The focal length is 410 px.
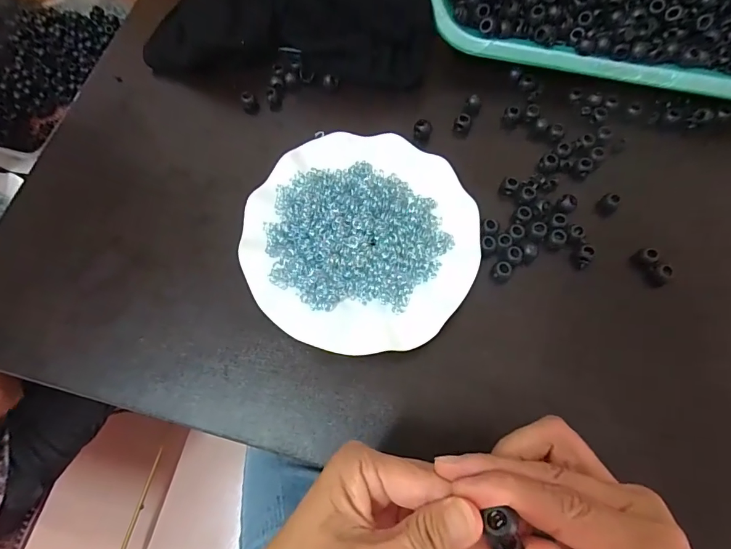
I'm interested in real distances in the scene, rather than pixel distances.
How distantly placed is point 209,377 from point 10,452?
0.48 metres

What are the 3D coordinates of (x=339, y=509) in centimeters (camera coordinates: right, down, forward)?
(-1.2, 10.7, 18.9)

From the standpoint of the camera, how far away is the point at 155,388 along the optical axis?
0.32 metres

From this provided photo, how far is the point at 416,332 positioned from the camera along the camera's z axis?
0.31m

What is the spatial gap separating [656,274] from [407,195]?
0.679ft

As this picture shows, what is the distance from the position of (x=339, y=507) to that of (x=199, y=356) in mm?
187

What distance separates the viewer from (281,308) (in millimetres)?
313

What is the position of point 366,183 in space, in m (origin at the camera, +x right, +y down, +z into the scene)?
(0.001, -0.076, 0.347)

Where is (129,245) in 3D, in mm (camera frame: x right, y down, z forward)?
(-200, -24, 351)

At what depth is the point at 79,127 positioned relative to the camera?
39.2 cm

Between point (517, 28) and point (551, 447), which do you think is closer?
point (551, 447)

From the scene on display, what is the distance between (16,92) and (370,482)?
31.76 inches

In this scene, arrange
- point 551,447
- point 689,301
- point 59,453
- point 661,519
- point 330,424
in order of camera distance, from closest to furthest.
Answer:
point 661,519, point 551,447, point 330,424, point 689,301, point 59,453

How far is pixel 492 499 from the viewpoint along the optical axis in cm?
17.7

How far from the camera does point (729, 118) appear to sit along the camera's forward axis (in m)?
0.37

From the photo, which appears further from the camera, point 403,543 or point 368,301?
point 368,301

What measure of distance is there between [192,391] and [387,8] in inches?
14.37

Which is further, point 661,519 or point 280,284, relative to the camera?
point 280,284

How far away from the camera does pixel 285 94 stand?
1.336ft

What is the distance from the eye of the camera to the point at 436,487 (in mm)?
194

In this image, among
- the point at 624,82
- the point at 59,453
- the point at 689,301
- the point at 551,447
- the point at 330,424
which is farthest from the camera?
the point at 59,453

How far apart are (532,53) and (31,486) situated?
846 millimetres

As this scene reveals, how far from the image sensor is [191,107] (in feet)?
1.31
